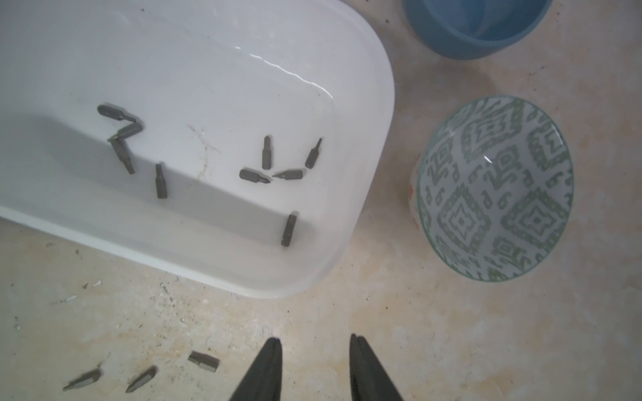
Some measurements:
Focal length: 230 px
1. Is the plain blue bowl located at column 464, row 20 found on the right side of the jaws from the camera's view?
yes
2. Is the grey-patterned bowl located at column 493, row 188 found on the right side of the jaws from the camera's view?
yes
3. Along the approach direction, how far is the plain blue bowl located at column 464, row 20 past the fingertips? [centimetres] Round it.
19 cm
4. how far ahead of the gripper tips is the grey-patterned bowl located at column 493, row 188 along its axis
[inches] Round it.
5 in
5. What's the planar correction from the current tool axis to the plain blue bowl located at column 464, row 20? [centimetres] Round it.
right by 12 cm and up by 14 cm
